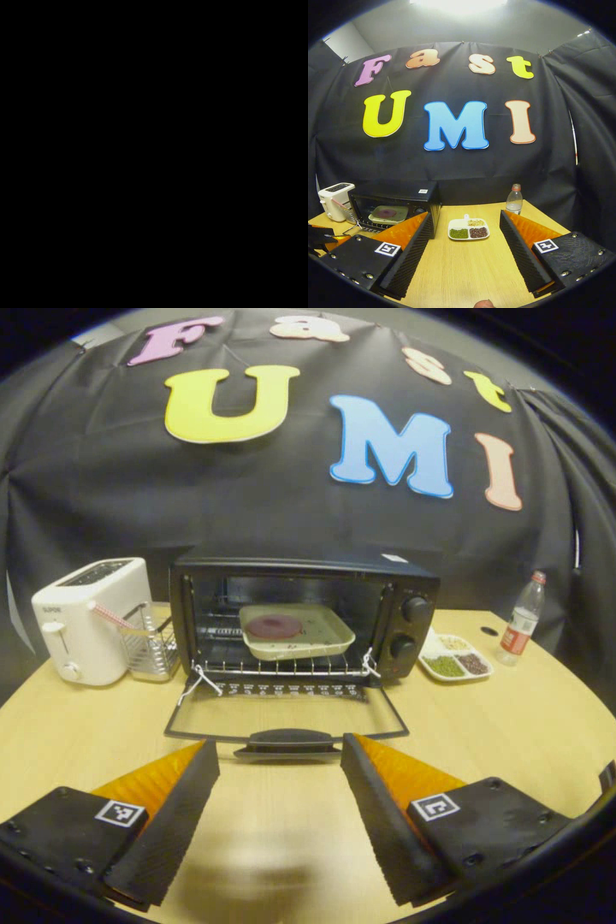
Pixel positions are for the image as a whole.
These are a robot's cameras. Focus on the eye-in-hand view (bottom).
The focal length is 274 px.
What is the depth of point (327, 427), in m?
0.487
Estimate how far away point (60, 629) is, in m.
0.306
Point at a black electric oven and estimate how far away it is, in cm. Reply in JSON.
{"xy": [399, 590], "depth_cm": 31.5}
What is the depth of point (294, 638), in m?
0.386
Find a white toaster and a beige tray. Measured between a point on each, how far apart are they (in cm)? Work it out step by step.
White toaster: pixel (91, 620), depth ≈ 32.3 cm
Beige tray: pixel (321, 633), depth ≈ 40.1 cm
Offset in the image plane ≈ 32.7 cm
Depth offset = 40.1 − 32.3 = 7.8 cm
Distance = √(offset in the image plane² + depth offset²) = √(32.7² + 7.8²) = 33.6 cm
